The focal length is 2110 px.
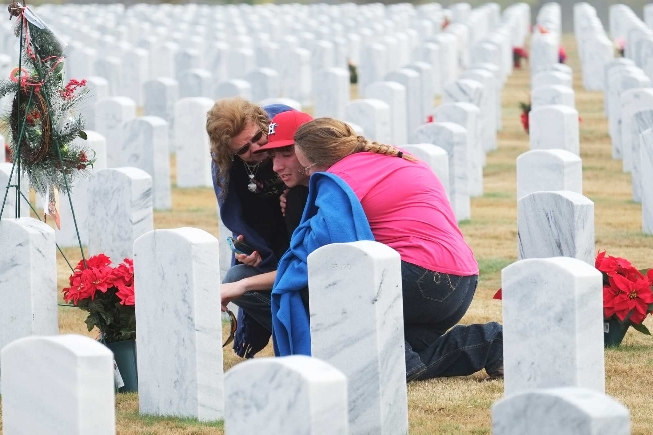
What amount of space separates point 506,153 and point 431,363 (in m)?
13.2

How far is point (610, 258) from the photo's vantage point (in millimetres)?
9099

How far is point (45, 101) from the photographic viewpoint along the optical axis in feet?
29.2

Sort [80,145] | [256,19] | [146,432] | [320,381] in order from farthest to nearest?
[256,19] → [80,145] → [146,432] → [320,381]

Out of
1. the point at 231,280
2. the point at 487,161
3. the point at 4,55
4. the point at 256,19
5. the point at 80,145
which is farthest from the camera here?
the point at 256,19

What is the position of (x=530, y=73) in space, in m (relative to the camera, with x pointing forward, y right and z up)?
(34.18, 3.30, 2.33)

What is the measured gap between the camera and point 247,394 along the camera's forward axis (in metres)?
5.22

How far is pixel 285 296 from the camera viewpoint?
7.72 m

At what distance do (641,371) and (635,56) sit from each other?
20723 millimetres

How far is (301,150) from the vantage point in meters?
8.08

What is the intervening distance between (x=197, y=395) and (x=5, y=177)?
3713 millimetres

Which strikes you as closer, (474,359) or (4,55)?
(474,359)

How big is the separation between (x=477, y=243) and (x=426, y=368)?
18.3 feet

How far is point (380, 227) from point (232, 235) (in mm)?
2548

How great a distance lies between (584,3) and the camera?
61.2m

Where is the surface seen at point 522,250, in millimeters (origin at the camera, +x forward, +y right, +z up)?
(8858, 825, -138)

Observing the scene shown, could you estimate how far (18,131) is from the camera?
9.05 metres

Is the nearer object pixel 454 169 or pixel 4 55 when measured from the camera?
pixel 454 169

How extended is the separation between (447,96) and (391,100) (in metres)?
1.19

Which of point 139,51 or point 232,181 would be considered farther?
point 139,51

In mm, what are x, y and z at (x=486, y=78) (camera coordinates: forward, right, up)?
(21384, 1627, 1407)

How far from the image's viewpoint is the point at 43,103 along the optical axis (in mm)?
8885

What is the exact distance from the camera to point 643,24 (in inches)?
1440
